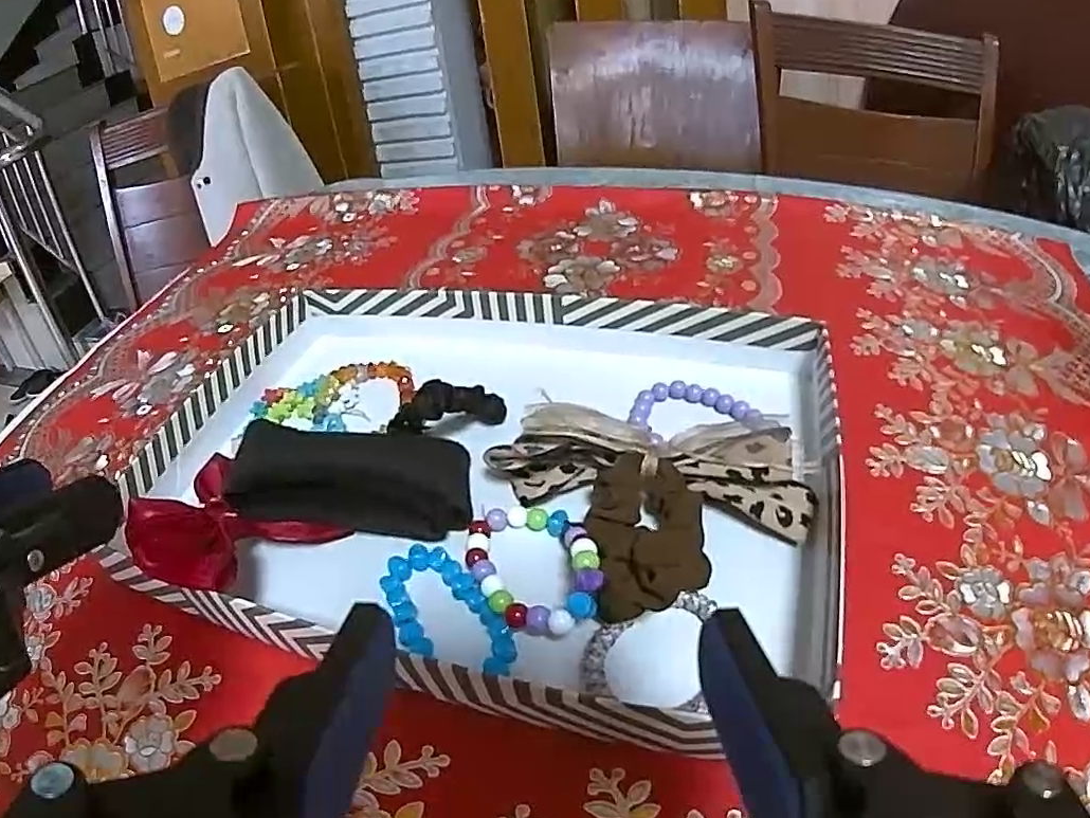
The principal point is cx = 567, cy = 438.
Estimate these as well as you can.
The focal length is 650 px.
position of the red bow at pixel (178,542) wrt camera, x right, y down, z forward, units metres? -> (-0.147, 0.037, 0.233)
